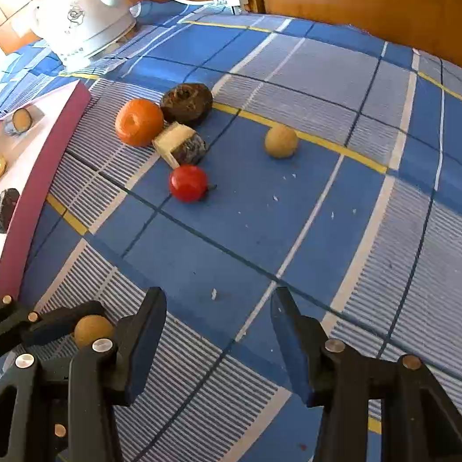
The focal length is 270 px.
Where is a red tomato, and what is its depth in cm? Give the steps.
Pixel: (187, 182)
Endpoints: (169, 183), (207, 183)
Apparent size = 207 - 169 = 38 px
True size: about 2.6 cm
Distance from the camera = focal length * true size / apparent size = 270 * 2.6 / 38 = 18.5 cm
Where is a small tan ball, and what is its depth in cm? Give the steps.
Pixel: (281, 138)
Endpoints: (265, 136), (296, 147)
Apparent size = sqrt((296 - 265)^2 + (147 - 136)^2) = 33 px
True size: about 2.3 cm
Distance from the camera = focal length * true size / apparent size = 270 * 2.3 / 33 = 18.8 cm
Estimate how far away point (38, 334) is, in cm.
13.1
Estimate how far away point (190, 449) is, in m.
0.11
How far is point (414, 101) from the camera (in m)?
0.19
